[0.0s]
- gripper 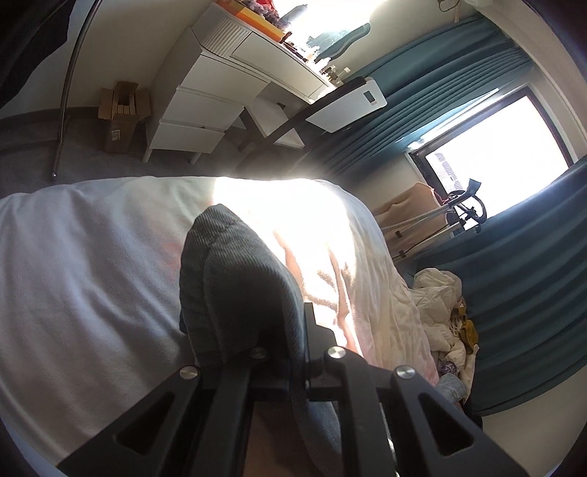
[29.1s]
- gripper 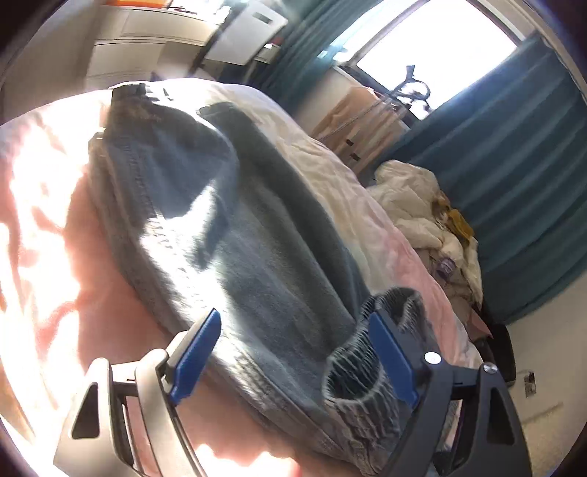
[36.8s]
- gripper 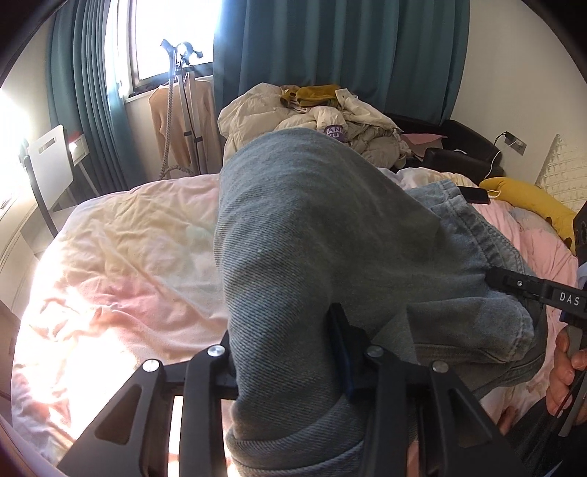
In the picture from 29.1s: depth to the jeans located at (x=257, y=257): 20.5 centimetres
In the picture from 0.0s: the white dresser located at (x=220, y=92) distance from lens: 66.2 centimetres
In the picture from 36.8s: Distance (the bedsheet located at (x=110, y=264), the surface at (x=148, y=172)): 137.4 centimetres
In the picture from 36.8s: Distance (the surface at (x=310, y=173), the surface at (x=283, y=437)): 12.5 centimetres
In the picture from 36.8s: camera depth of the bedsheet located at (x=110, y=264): 31.3 centimetres
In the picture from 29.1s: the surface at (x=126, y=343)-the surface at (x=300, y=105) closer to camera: the surface at (x=126, y=343)
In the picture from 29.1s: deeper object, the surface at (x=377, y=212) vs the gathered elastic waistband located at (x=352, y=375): the surface at (x=377, y=212)
